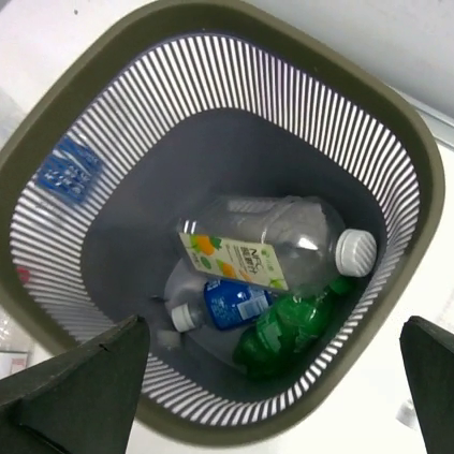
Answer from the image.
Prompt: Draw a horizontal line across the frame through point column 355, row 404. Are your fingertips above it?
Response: Yep.

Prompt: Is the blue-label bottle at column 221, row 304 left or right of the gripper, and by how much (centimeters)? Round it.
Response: Left 6 centimeters.

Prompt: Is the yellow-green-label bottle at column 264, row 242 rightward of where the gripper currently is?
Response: Nope.

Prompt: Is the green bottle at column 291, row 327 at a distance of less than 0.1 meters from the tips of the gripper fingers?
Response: Nope.

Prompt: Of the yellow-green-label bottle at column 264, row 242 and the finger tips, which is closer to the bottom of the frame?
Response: The finger tips.

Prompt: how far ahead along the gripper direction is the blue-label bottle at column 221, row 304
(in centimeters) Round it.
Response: 20 centimeters.

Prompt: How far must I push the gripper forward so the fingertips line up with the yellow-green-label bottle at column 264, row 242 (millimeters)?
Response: 187 millimeters.

